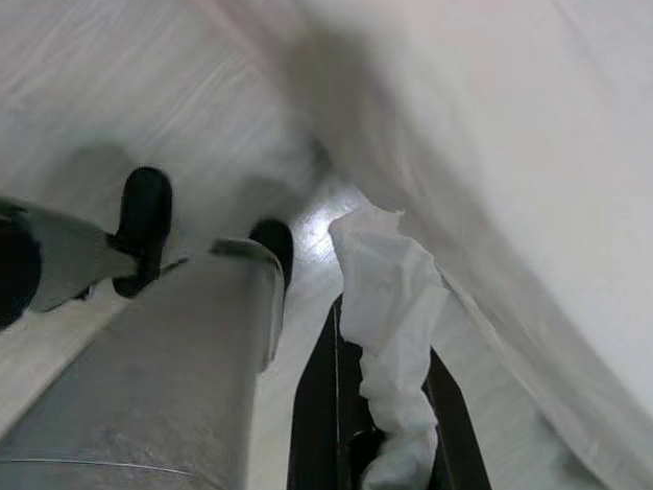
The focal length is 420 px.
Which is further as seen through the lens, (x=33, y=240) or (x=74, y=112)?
(x=74, y=112)

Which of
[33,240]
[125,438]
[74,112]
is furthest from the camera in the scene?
[74,112]

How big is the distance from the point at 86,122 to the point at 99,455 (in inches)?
24.49

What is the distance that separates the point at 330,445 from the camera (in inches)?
2.52

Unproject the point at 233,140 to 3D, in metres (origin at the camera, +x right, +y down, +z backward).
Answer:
(-0.137, -0.153, -0.623)

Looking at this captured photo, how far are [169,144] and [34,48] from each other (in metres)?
0.218

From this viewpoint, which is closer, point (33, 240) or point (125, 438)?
point (125, 438)

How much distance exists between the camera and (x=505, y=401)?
0.698m

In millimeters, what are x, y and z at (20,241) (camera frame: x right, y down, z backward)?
(-228, -2, -315)

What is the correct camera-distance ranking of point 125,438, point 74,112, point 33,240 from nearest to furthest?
point 125,438
point 33,240
point 74,112

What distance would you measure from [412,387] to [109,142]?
2.169 feet

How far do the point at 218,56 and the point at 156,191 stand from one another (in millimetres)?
213

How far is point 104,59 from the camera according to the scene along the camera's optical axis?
1.951ft

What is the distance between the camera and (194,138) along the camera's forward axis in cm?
61.8

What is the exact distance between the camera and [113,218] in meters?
0.624

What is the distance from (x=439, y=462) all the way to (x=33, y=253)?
36.4cm

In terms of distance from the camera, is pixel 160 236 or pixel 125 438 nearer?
pixel 125 438

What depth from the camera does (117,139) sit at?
24.05 inches

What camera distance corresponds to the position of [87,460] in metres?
0.101

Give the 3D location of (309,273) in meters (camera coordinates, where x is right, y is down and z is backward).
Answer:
(-0.027, 0.044, -0.663)

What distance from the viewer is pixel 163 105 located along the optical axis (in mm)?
608

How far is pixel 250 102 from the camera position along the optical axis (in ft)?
2.022

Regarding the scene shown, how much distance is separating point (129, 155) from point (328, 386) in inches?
25.07
